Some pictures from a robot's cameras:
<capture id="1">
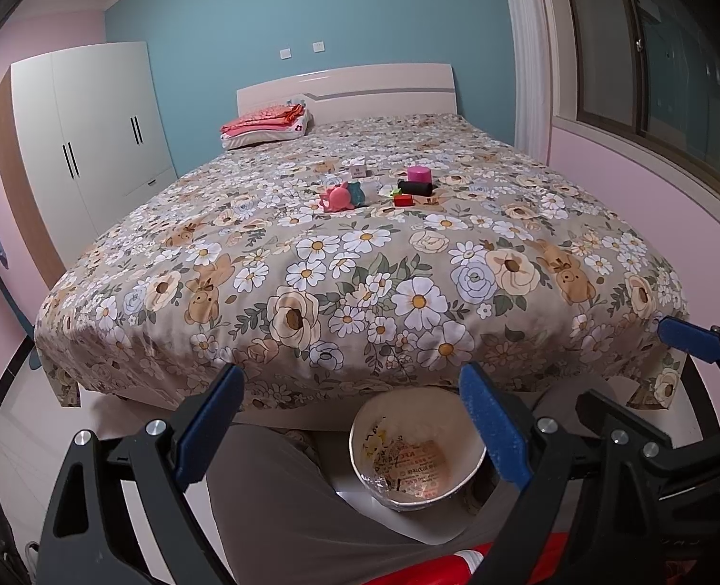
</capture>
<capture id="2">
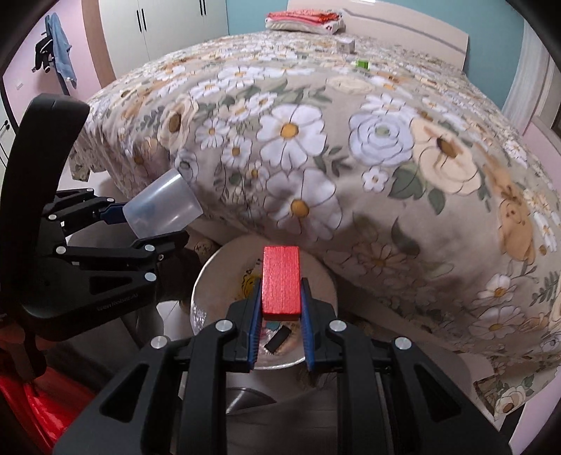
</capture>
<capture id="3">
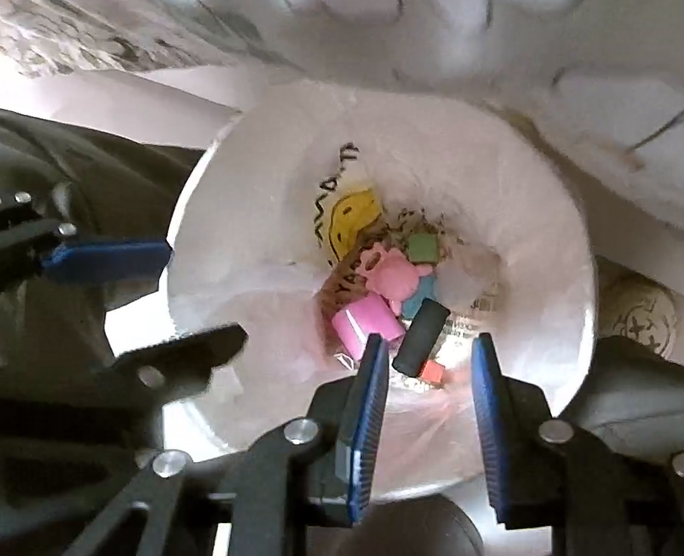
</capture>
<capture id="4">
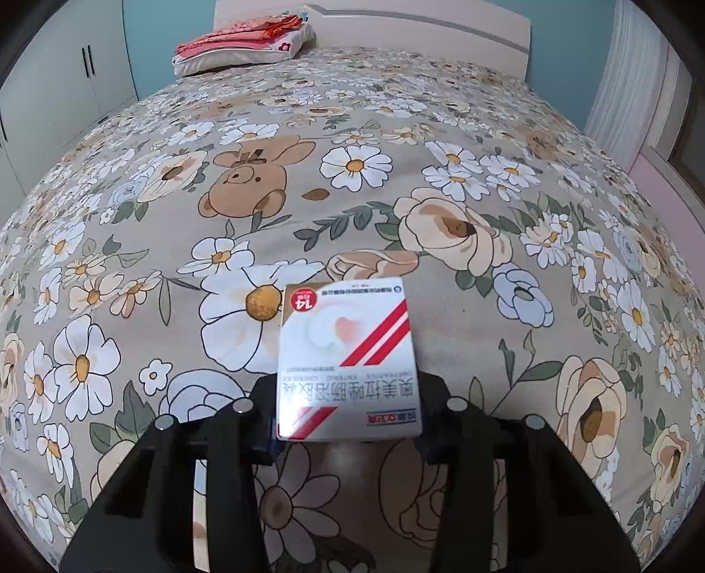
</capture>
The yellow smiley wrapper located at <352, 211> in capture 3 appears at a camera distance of forty-two centimetres.
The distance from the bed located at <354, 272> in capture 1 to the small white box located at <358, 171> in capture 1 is fifty centimetres.
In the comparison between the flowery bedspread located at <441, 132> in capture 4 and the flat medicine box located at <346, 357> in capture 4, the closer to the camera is the flat medicine box.
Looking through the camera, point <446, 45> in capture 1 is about one hundred sixty-three centimetres away.
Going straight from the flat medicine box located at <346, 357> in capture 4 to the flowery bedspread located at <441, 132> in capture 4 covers thirty-five centimetres.
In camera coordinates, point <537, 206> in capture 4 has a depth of twenty-two centimetres.
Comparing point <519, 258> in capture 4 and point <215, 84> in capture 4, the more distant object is point <215, 84> in capture 4.
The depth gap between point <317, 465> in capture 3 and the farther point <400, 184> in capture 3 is thirty centimetres.
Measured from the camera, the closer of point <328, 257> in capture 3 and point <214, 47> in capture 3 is point <214, 47> in capture 3.
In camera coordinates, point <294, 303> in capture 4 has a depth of nine centimetres.
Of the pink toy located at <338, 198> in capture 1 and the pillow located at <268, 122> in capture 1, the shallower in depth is the pink toy.
